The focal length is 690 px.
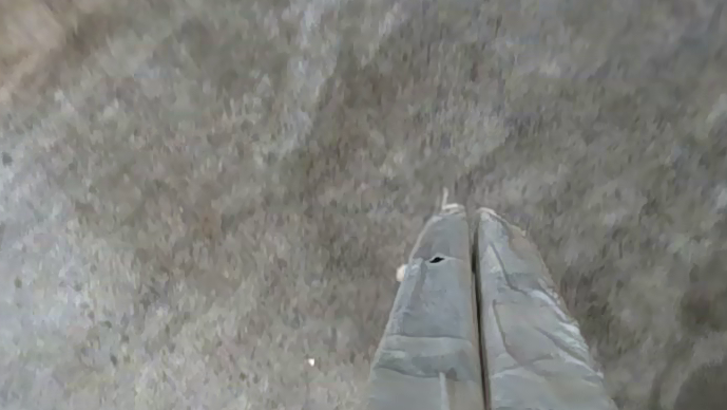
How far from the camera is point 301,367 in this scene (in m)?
0.590

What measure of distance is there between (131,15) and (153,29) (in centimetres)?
2.5

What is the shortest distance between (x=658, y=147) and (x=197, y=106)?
41.4 centimetres

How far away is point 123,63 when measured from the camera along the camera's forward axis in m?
0.645

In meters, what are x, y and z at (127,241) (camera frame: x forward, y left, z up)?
(0.619, 0.209, -0.034)

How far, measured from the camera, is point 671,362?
1.860 feet

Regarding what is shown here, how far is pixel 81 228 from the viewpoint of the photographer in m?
0.624

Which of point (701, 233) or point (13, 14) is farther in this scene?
point (13, 14)

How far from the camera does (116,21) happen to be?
65.2 cm

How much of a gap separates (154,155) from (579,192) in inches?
14.98

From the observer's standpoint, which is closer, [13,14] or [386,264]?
[386,264]

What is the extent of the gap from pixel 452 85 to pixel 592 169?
0.146 m

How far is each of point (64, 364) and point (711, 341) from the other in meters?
0.568

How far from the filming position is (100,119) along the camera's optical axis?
2.095 feet

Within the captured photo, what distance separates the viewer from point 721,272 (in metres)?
0.575

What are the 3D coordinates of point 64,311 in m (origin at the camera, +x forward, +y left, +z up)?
(0.614, 0.264, -0.095)

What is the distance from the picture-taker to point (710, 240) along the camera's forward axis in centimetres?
58.0

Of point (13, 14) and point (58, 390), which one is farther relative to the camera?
point (13, 14)

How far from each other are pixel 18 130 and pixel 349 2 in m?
0.322

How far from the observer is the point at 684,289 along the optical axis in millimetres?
575

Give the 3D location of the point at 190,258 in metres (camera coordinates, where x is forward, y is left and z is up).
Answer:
(0.612, 0.152, -0.049)
